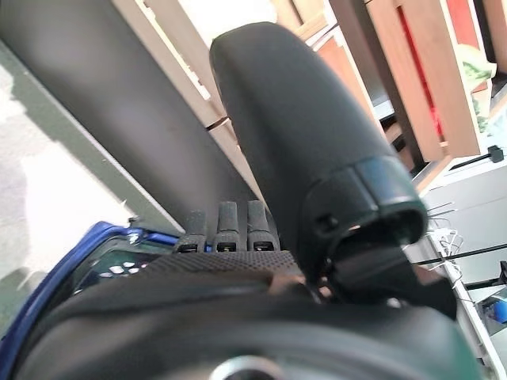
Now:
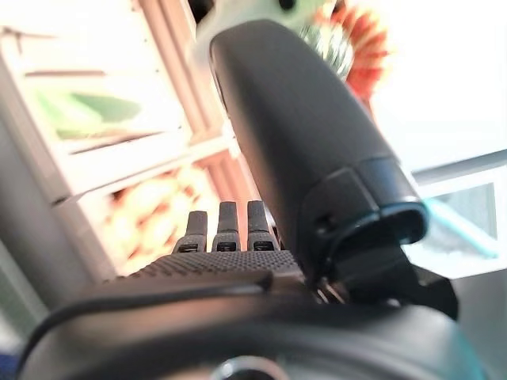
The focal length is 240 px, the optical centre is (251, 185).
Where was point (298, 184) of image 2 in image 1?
on the gripper
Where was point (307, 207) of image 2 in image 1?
on the gripper
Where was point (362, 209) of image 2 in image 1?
on the gripper
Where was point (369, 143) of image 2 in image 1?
on the gripper
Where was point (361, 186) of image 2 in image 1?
on the gripper
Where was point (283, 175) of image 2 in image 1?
on the gripper
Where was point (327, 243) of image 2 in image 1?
on the gripper
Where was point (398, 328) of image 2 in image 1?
on the gripper
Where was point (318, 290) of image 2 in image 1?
on the gripper
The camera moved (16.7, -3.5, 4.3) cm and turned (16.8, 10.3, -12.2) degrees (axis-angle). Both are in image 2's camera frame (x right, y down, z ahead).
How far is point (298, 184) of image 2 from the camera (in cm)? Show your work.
Same point in image 1: it moves with the camera, so can't triangulate
Depth by eye ≈ 5.8 cm
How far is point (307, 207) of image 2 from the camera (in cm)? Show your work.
Same point in image 1: it moves with the camera, so can't triangulate
Depth by eye ≈ 5.6 cm
